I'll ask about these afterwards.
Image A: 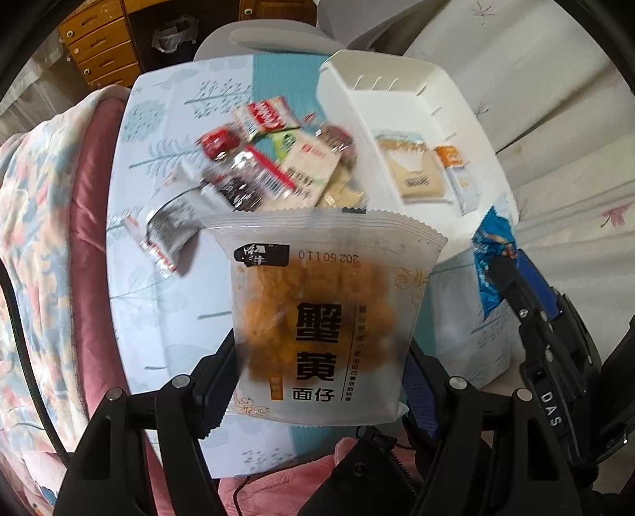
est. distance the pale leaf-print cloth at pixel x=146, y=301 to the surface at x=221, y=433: 19.0 centimeters
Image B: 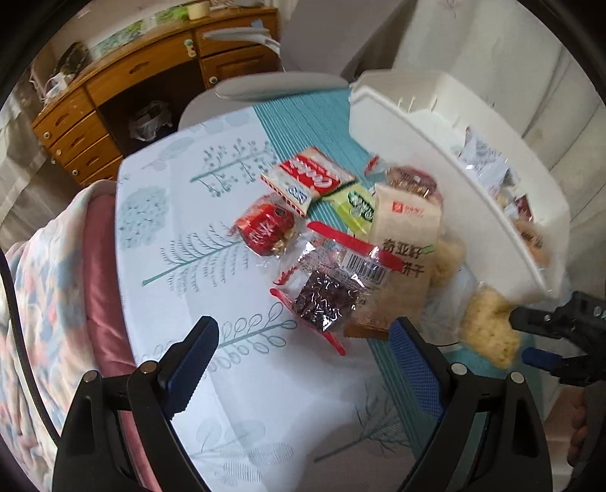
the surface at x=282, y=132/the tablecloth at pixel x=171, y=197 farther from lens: The surface at x=282, y=132
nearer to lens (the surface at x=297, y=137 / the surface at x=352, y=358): The surface at x=352, y=358
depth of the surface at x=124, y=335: 34.0 centimeters
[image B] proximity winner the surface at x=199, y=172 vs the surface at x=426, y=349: The surface at x=426, y=349
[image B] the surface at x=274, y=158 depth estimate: 25.4 centimeters
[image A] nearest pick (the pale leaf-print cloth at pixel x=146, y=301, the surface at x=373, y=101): The pale leaf-print cloth at pixel x=146, y=301
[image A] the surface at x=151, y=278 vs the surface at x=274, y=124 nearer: The surface at x=151, y=278
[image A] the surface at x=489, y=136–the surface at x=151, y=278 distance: 61.8 centimeters
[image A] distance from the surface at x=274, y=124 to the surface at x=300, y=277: 28.0 centimeters
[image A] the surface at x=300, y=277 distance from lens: 9.3 centimeters
